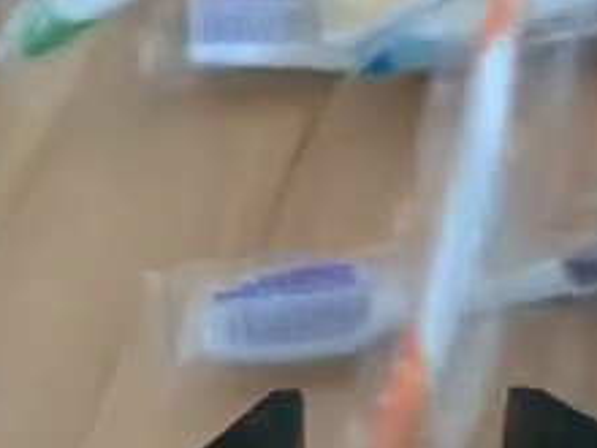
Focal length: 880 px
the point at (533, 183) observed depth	6.8 inches
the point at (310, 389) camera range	6.2 inches
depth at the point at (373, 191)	7.1 inches
